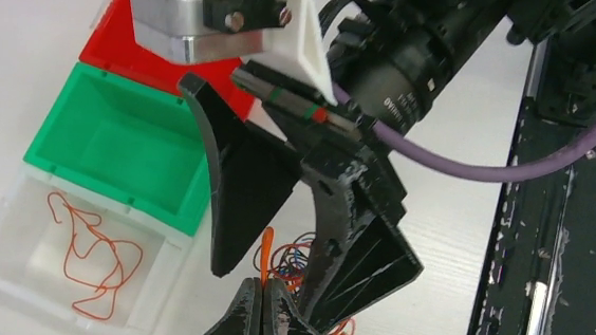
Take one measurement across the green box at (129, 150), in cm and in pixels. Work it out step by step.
Physical size ≈ 11.8 cm
Edge pixels: (109, 197), (156, 90)
Apparent size = √((156 - 109)² + (197 - 90)²) = 117 px
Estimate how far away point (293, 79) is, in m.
0.183
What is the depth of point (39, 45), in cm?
57.4
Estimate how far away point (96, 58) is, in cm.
47.4
